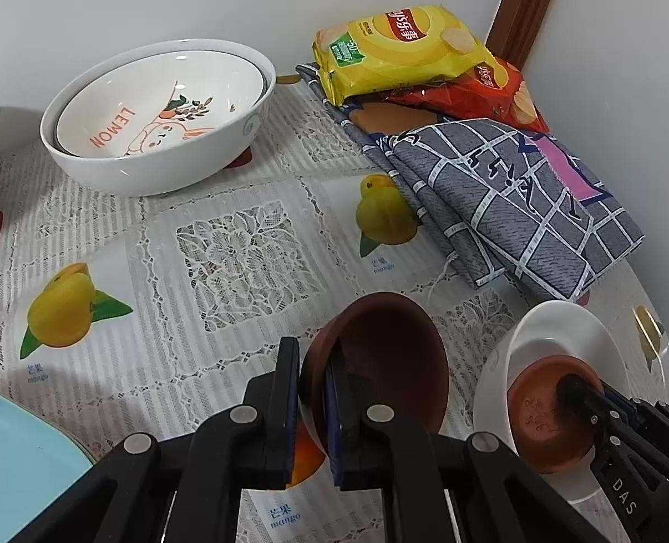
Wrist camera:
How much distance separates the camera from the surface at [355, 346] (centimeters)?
13.5 cm
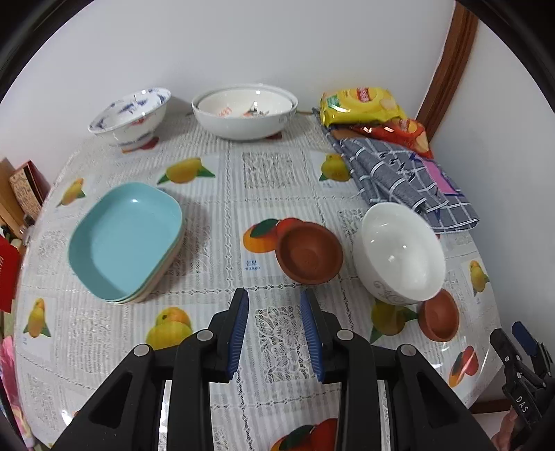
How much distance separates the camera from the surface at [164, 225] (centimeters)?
23.0 cm
